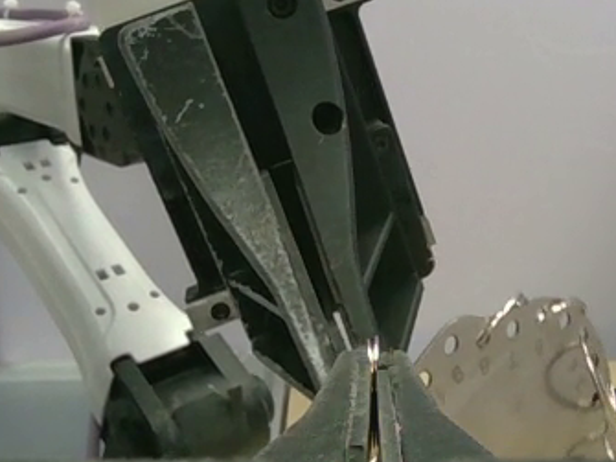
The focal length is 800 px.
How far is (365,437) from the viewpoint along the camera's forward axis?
3.84 inches

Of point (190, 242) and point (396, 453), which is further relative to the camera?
point (190, 242)

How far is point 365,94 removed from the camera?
0.753 ft

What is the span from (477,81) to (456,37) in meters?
0.04

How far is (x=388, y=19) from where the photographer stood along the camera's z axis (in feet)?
2.23

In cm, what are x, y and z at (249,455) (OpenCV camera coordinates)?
(-3.1, 12.1, 44.3)

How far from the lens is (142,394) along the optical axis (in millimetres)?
431

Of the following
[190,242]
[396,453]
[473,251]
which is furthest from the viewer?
[473,251]

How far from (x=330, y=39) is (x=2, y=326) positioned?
64.4 cm

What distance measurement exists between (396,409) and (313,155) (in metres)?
0.10

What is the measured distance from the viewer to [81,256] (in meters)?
0.49

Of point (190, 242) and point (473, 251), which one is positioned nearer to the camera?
point (190, 242)

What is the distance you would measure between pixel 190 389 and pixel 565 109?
431 mm

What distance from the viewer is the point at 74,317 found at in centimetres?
48.1

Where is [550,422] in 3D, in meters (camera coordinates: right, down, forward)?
(0.059, 0.046, 0.189)

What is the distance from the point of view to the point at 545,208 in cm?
72.1

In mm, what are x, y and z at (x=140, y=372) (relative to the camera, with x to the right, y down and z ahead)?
(-89, 76, 445)

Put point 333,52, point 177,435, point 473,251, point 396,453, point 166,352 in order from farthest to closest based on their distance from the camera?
point 473,251, point 166,352, point 177,435, point 333,52, point 396,453

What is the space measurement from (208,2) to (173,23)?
1.0 cm

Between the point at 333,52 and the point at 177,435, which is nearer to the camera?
the point at 333,52

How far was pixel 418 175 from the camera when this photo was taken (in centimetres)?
71.9

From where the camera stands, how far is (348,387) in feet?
0.38

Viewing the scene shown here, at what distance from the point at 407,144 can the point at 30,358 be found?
40.1cm
